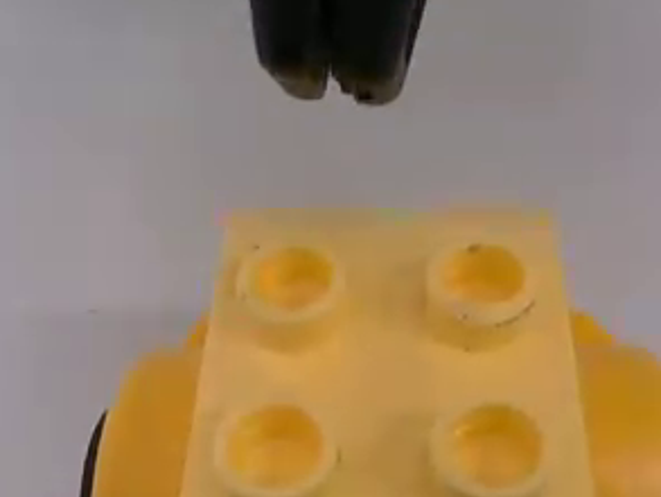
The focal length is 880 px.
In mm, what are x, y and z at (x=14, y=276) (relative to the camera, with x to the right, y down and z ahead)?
(-48, 5, 139)

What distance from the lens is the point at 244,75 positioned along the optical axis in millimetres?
163

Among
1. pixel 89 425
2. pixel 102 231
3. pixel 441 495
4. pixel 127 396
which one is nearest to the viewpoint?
pixel 441 495

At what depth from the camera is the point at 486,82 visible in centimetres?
15.8

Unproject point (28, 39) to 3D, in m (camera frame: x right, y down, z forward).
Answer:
(-0.056, -0.038, 0.174)

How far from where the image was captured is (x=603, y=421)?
7.9 centimetres

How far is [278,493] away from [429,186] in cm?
8.5

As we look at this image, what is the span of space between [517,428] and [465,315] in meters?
0.011

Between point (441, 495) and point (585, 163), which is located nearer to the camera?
point (441, 495)

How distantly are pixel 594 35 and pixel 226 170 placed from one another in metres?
0.072

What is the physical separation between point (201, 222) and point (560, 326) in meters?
0.078

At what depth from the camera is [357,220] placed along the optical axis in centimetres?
8.7

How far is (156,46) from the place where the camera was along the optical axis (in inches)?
6.69

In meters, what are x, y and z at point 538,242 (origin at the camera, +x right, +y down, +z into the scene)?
(0.020, 0.000, 0.083)

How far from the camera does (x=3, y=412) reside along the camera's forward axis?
12.4cm

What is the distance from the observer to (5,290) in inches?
5.39

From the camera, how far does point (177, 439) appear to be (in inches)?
3.30

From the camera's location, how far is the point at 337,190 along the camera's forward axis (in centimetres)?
14.5

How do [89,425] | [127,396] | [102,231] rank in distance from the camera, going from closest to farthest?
[127,396] < [89,425] < [102,231]

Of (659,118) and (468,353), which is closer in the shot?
(468,353)

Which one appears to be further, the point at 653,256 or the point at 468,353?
the point at 653,256
